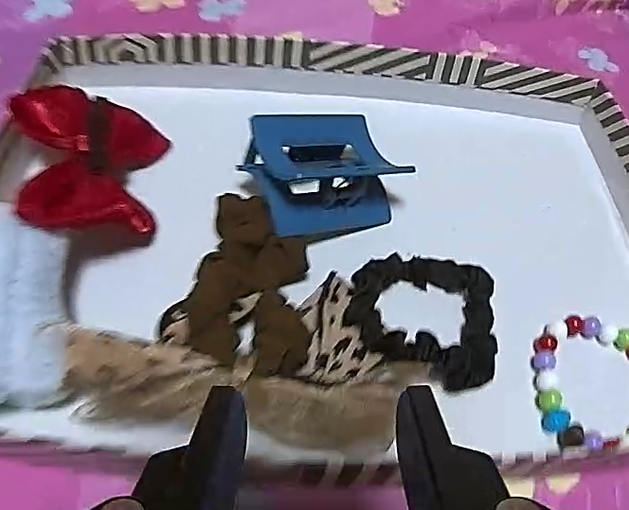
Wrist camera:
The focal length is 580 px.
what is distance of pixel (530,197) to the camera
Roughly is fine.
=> Estimated at 29 centimetres.
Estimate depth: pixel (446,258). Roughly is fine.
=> Approximately 25 centimetres.
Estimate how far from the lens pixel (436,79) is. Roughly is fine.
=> Its depth is about 32 centimetres.
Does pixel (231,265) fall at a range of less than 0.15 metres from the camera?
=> No
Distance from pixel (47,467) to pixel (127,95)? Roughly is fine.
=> ~21 centimetres
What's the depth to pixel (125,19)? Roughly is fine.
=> 38 centimetres, roughly.
